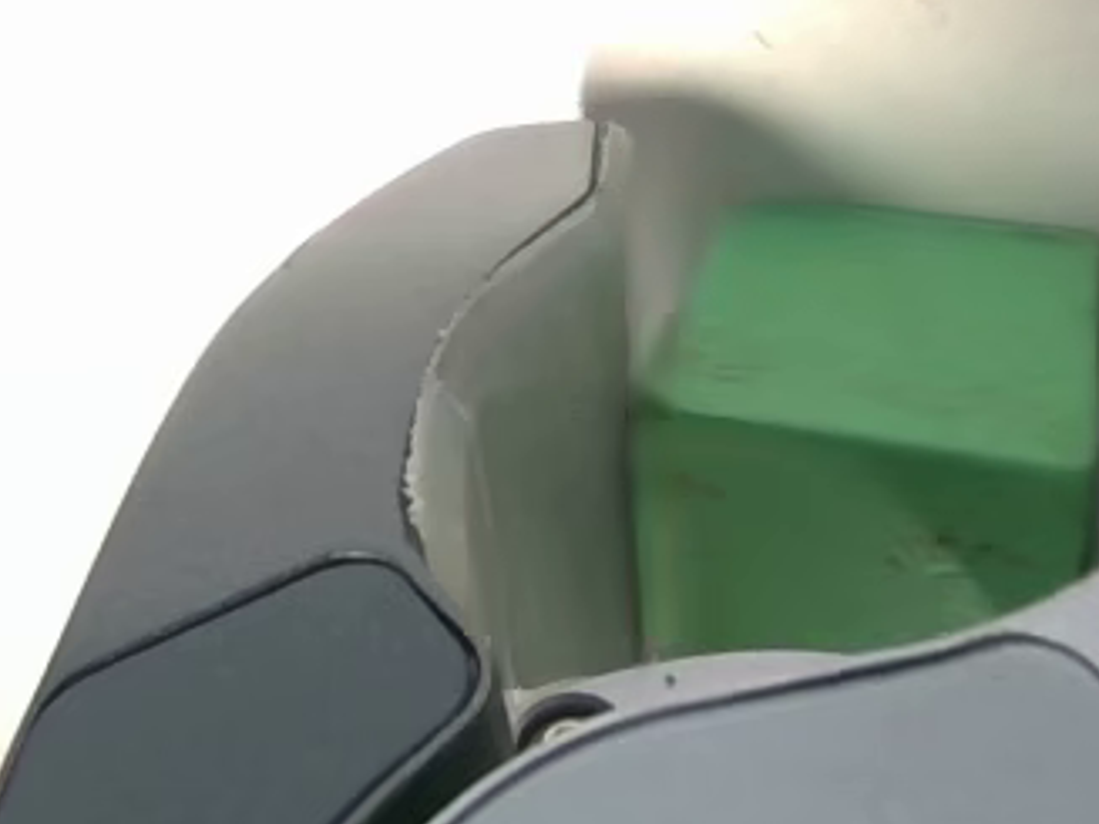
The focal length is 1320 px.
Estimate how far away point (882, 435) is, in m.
0.112
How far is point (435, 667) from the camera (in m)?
0.068
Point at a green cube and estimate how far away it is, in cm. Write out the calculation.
Position in the image: (868, 401)
Endpoints: (633, 430), (1097, 430)
Span in pixels = 1097 - 633 = 464 px
Actual span ~ 4.0 cm
Distance from the camera = focal length * actual span / span in pixels = 1320 * 4.0 / 464 = 11.4 cm
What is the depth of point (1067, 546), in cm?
11.1
